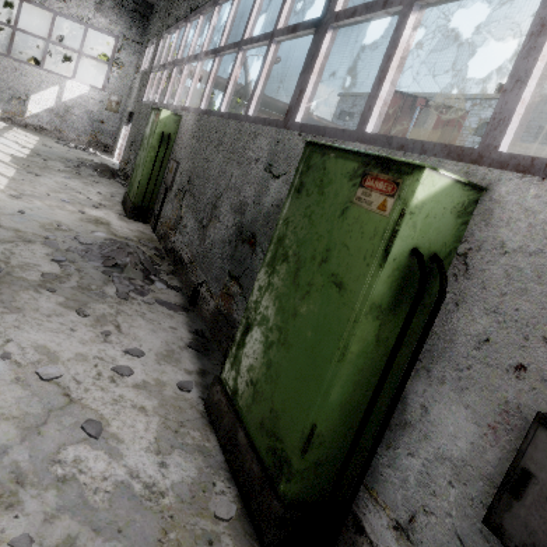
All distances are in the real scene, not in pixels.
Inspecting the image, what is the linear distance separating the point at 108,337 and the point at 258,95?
12.3 ft

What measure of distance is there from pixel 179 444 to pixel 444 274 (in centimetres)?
231

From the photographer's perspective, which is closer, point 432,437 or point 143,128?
point 432,437

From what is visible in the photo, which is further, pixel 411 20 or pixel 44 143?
pixel 44 143

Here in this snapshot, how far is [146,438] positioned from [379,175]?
8.27 ft

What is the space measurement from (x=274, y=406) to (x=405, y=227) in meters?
1.51

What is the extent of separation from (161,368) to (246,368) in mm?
1199

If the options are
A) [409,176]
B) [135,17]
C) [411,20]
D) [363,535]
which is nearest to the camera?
[409,176]

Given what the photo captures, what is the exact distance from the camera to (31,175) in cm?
1006

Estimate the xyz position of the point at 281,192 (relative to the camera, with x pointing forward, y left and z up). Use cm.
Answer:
(467, -8, 87)

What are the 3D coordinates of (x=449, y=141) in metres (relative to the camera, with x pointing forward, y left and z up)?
(15.29, -5.86, 4.48)

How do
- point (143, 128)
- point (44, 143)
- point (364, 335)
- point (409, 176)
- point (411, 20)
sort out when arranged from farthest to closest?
1. point (44, 143)
2. point (143, 128)
3. point (411, 20)
4. point (364, 335)
5. point (409, 176)

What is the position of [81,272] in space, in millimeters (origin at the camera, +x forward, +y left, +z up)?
(5810, 2580, 30)

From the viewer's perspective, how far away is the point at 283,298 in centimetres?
334

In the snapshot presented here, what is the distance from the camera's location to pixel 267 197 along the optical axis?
194 inches

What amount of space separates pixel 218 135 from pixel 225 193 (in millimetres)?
1343

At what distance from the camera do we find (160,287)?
635 centimetres

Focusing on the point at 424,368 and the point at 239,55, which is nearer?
the point at 424,368

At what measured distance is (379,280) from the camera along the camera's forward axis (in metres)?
2.54

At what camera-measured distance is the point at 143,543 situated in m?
2.64

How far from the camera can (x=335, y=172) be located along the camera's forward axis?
10.1 ft

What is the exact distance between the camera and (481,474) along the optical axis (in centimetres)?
239

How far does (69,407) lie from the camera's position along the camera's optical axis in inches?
133
